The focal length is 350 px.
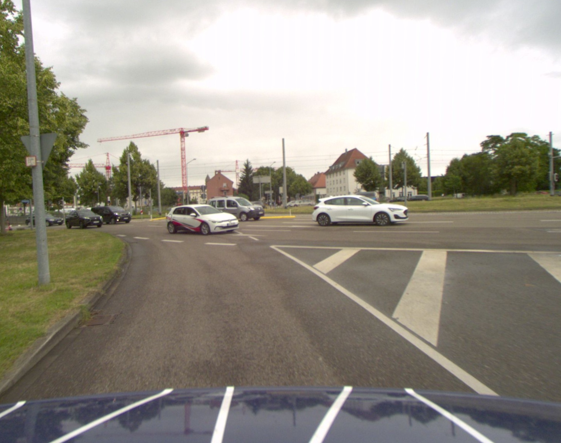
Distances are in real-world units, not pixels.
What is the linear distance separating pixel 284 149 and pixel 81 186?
50.1 m

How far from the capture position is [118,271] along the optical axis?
8.27 metres

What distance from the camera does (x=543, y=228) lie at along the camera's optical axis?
46.0 feet

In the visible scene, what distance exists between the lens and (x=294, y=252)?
10.6m

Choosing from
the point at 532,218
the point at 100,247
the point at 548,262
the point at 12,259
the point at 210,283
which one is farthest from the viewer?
the point at 532,218

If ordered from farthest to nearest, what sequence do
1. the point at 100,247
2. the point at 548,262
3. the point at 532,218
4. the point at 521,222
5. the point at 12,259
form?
the point at 532,218
the point at 521,222
the point at 100,247
the point at 12,259
the point at 548,262

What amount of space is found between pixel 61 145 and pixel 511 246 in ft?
60.2

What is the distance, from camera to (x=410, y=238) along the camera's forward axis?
12762mm

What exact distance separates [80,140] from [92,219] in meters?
10.5

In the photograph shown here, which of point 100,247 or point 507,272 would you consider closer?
point 507,272

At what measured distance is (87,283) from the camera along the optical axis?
6.86 m

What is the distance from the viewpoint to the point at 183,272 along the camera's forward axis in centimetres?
823

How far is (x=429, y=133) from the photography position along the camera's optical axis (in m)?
45.3

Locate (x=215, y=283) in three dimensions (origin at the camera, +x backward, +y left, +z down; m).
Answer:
(-7.04, 1.38, 1.27)

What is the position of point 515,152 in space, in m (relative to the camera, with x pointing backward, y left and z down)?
(-72.38, -43.09, -13.14)

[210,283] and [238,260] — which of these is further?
[238,260]

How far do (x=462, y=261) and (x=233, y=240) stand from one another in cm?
863

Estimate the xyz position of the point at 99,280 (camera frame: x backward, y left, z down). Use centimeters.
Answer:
(-706, 394, 127)

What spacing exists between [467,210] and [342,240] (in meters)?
12.9

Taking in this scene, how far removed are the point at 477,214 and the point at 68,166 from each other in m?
23.9

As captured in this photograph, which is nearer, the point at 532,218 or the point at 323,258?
the point at 323,258

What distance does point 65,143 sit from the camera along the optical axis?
1600 cm

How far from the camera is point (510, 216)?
1932 centimetres
